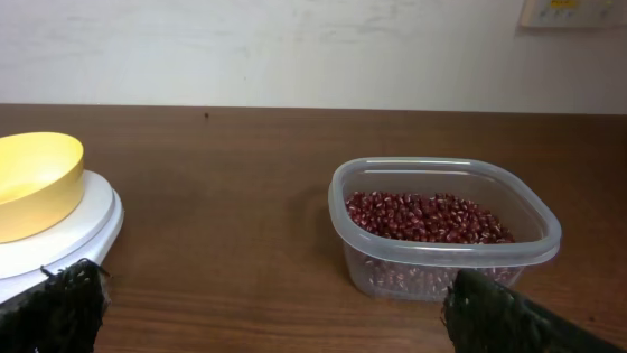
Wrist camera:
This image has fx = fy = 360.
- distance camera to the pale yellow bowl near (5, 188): 0.345 m
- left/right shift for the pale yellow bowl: 0.264 m left
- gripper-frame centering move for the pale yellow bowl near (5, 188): 0.264 m left, then 0.105 m down
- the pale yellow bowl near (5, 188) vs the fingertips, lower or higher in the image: higher
